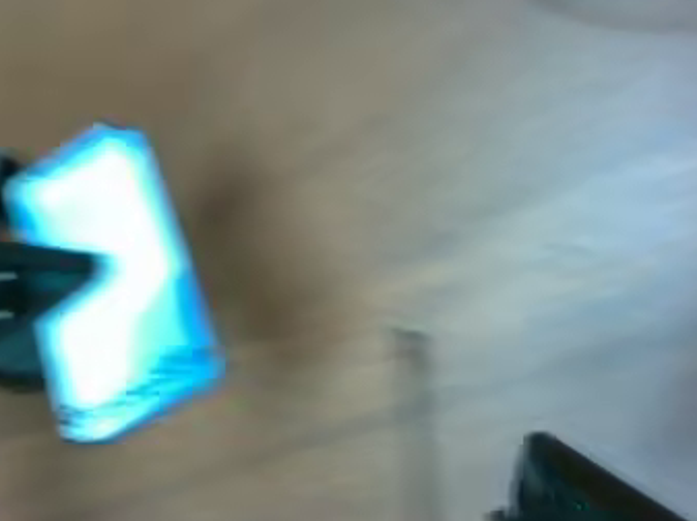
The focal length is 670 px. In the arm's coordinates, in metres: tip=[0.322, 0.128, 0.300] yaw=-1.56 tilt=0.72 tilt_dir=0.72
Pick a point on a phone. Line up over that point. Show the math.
Phone: pixel (116, 288)
Where the gripper would land: (541, 332)
Error right in the image ~ -0.174 m
Error up in the image ~ 0.024 m
Image right, in the arm's axes = (cos(yaw), sin(yaw)) = (cos(-1.56), sin(-1.56)) = (0.011, -1.000)
Image up, in the arm's axes = (-sin(yaw), cos(yaw)) = (1.000, 0.011)
Move = error right * image right + error up * image up = -0.174 * (0.011, -1.000) + 0.024 * (1.000, 0.011) = (0.022, 0.174) m
Goal = tip + move = (0.322, 0.128) + (0.022, 0.174) = (0.344, 0.302) m
Distance to move = sqrt(0.022**2 + 0.174**2) = 0.175 m
Lined up to begin with (within 0.02 m)? 0.175 >= 0.02, so no
